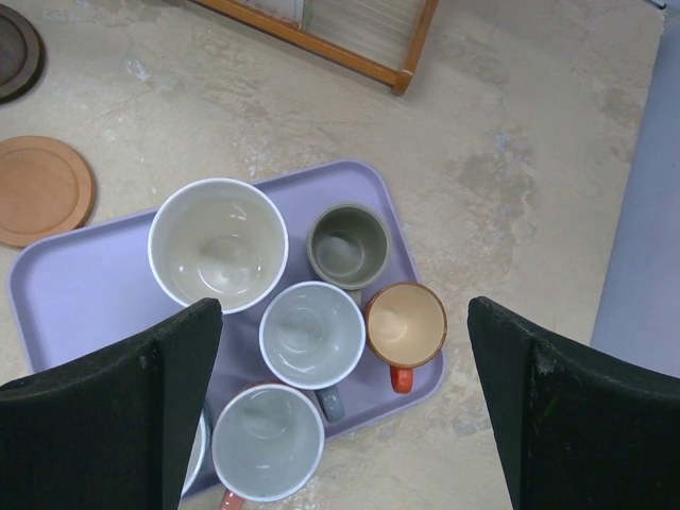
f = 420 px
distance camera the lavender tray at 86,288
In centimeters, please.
32.4 cm
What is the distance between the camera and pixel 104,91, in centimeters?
35.1 cm
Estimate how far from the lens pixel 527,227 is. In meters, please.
0.415 m
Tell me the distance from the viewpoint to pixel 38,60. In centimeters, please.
33.9 cm
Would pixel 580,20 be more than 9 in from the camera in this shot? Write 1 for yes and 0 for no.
1
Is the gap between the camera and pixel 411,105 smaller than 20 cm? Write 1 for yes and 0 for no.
0
